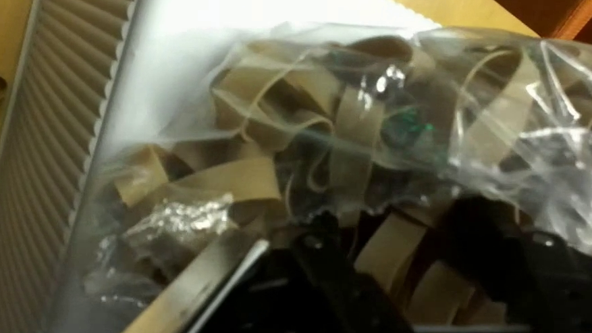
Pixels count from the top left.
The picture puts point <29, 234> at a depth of 200 millimetres.
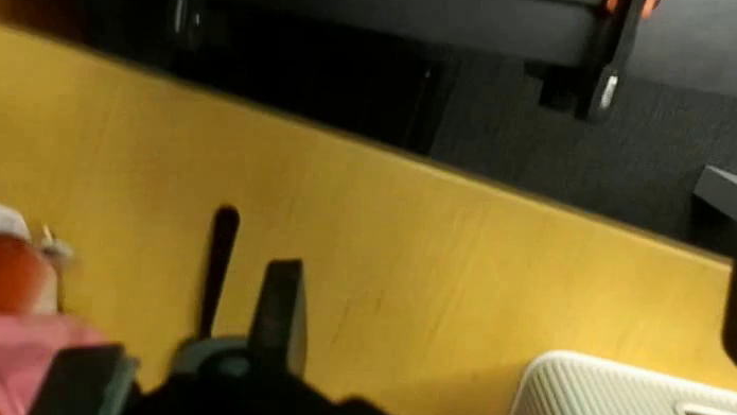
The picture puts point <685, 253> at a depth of 533 millimetres.
